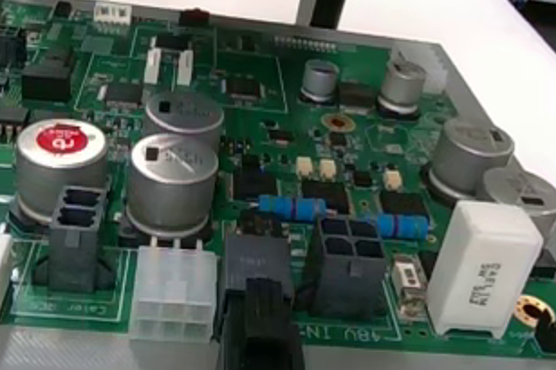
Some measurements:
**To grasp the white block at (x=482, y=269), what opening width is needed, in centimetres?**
1.6 centimetres

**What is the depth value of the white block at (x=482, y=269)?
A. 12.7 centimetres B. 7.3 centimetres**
A. 12.7 centimetres

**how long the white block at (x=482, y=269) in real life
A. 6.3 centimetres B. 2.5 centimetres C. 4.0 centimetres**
B. 2.5 centimetres

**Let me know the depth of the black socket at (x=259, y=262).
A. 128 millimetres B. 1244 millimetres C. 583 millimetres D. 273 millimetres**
A. 128 millimetres

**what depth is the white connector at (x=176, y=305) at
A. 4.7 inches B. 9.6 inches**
A. 4.7 inches

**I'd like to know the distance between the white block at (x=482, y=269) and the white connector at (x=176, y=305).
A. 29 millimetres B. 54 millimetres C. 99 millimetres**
B. 54 millimetres

